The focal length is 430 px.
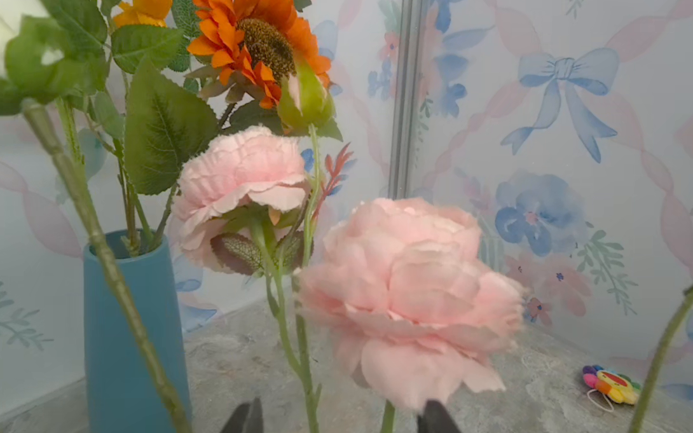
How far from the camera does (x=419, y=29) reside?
0.798 meters

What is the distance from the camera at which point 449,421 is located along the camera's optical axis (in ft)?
0.287

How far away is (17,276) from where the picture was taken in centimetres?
48.8

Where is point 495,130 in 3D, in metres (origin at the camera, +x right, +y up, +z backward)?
(0.263, 0.145, -0.748)

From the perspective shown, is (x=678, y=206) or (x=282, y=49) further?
(x=678, y=206)

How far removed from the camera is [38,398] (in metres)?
0.535

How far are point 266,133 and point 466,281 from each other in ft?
0.371

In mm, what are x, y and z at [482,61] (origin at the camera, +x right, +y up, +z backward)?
(239, 258, -736)

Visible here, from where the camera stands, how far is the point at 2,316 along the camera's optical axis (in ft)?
1.605

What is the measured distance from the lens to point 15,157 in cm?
45.3

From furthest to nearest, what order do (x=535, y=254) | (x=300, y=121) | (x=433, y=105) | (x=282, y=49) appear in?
(x=433, y=105)
(x=535, y=254)
(x=282, y=49)
(x=300, y=121)

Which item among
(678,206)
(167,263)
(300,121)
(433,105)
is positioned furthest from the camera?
(433,105)

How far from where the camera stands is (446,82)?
79.6 cm

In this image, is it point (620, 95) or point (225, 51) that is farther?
point (620, 95)

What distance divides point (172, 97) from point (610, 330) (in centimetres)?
71.4

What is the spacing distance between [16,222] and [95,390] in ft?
0.676

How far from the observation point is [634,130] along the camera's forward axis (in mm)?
597

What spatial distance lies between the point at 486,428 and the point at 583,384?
16.9 cm

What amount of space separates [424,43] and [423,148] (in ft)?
0.636

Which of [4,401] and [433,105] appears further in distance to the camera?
[433,105]

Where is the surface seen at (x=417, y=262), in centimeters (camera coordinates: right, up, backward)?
(2.3, -1.3, -13.9)

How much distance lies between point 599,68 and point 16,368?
847 millimetres

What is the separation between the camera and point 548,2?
0.633 m
